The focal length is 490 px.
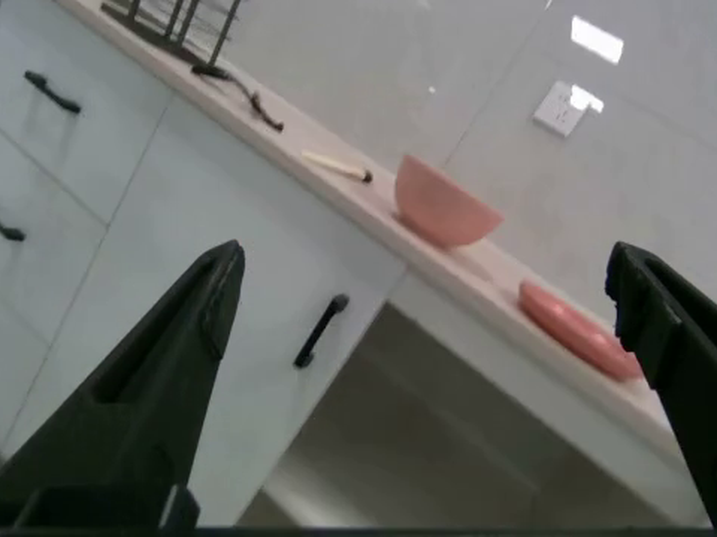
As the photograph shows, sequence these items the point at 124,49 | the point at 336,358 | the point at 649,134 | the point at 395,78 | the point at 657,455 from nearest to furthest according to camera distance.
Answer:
1. the point at 657,455
2. the point at 336,358
3. the point at 124,49
4. the point at 649,134
5. the point at 395,78

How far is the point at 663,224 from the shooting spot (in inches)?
36.57

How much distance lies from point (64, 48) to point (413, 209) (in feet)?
1.86

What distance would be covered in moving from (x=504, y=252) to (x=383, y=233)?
23.84 inches

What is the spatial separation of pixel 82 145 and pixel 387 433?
648 mm

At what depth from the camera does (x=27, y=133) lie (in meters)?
0.77

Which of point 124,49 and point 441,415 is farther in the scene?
point 441,415

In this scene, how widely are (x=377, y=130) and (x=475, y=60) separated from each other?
27.4 centimetres

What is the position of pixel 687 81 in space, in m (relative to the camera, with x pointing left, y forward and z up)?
(-0.642, 0.902, 0.367)

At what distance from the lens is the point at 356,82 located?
1193mm

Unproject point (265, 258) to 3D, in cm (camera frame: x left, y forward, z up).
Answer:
(11.1, 59.2, 1.1)

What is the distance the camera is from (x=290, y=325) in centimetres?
58.1

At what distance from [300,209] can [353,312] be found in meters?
0.13

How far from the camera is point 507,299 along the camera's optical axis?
0.53 m

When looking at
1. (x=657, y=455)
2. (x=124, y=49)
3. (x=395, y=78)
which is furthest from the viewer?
(x=395, y=78)

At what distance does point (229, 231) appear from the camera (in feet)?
2.01

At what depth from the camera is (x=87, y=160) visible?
2.345 feet

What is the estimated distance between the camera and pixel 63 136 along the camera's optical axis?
0.73m

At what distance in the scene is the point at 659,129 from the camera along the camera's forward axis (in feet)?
3.04

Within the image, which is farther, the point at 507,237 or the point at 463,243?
the point at 507,237

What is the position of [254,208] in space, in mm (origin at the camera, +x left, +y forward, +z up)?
(123, 595, 72)

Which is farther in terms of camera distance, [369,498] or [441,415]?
[441,415]

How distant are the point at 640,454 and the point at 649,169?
2.317ft
